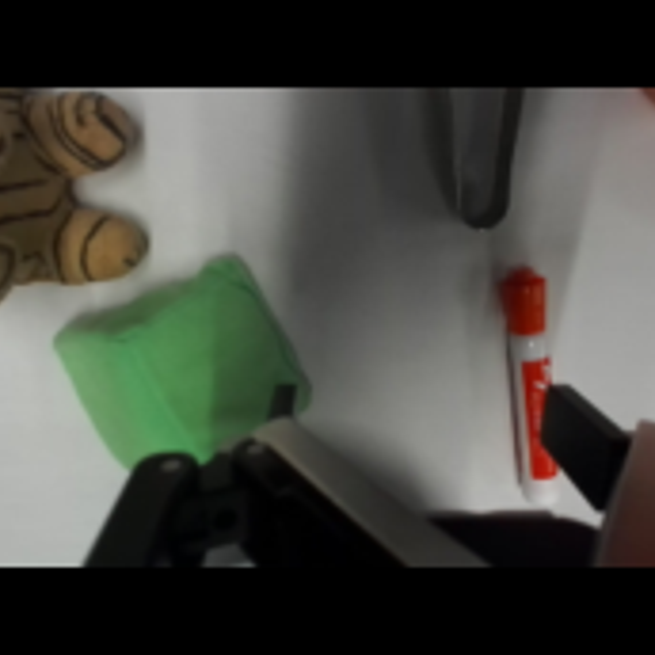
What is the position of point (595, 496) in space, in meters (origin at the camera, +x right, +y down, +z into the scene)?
(0.069, 0.044, 0.118)

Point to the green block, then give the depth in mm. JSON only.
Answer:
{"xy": [188, 367], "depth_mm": 193}

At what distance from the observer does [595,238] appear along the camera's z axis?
21.2cm

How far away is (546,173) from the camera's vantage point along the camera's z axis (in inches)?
7.98

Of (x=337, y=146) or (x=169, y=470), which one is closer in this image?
(x=169, y=470)

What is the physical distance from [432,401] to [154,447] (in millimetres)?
135

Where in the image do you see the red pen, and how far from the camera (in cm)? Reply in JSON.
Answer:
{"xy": [527, 401], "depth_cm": 22.7}

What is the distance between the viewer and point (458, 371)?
23.3 cm

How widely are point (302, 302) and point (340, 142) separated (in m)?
0.073

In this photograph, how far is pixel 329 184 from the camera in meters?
0.204

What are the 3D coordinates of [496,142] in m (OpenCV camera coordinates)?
(0.072, -0.079, 0.198)

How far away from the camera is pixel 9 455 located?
0.810 ft

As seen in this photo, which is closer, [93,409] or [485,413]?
[93,409]

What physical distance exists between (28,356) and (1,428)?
0.047m

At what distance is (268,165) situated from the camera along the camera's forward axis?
0.201m

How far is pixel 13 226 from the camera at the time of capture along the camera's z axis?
176 mm

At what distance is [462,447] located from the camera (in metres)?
0.247

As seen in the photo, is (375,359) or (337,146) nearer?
(337,146)

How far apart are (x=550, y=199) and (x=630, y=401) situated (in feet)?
0.381
